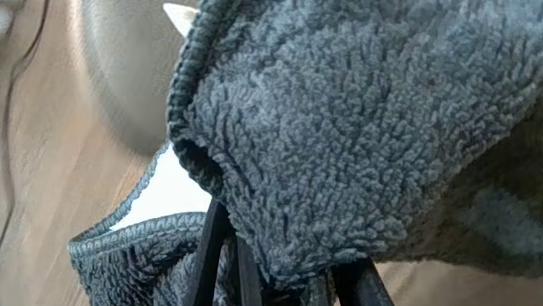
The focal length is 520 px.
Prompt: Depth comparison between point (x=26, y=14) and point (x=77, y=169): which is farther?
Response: point (x=26, y=14)

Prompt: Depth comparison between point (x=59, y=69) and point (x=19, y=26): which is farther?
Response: point (x=19, y=26)

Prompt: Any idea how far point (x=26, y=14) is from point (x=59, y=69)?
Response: 9.6 in

